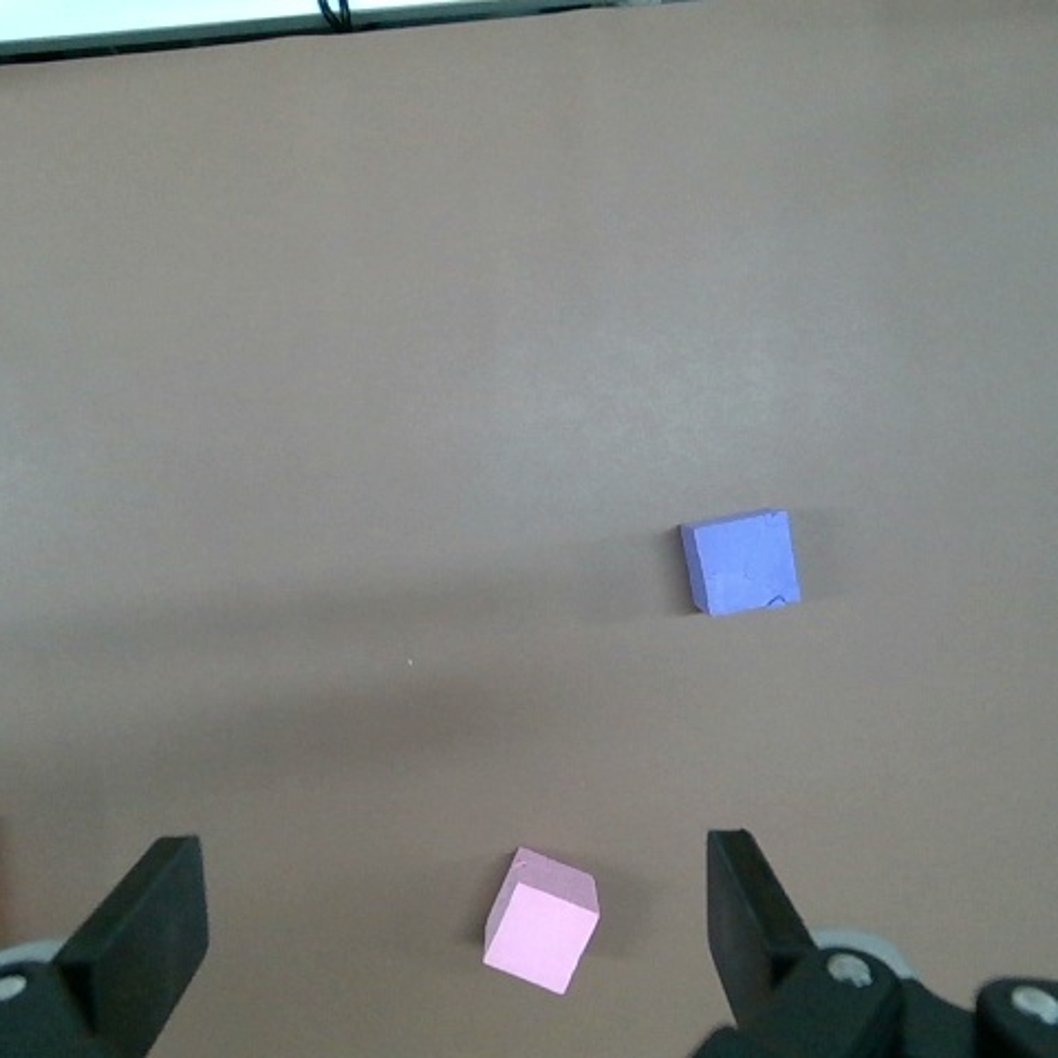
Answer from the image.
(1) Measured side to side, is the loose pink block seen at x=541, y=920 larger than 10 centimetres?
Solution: No.
